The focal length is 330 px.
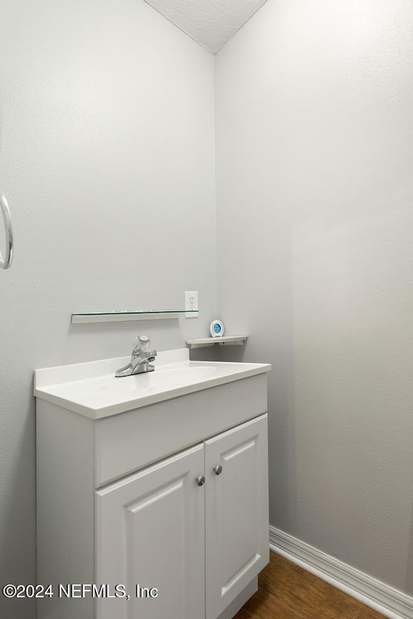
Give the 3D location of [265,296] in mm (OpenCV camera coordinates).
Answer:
(285, -61, 1597)

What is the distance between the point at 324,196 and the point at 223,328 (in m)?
0.81

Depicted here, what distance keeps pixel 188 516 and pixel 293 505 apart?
70 centimetres

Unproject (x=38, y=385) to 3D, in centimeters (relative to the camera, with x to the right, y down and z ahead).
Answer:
(-56, 26, 111)

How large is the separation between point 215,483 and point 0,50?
157 centimetres

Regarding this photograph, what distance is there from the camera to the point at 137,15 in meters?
1.47

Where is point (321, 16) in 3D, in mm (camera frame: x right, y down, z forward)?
(481, -1225, 1381)

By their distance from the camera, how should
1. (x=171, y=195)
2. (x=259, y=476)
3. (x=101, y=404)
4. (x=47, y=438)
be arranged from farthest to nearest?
(x=171, y=195), (x=259, y=476), (x=47, y=438), (x=101, y=404)

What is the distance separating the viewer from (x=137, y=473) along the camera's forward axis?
88 cm

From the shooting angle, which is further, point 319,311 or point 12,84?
point 319,311

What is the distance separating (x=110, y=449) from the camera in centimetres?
82

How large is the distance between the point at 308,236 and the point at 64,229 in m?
0.98

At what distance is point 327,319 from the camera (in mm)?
1367

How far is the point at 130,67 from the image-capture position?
1438mm

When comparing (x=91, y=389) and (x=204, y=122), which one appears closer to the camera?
(x=91, y=389)

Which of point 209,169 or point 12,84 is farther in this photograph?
point 209,169

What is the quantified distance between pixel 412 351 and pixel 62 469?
118 centimetres

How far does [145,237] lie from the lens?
4.84 feet

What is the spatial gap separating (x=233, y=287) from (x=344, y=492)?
1026mm

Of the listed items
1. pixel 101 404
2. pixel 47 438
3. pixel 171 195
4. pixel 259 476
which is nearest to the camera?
pixel 101 404

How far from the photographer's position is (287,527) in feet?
4.90

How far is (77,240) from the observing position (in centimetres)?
124

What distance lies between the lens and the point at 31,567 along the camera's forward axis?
1.09m
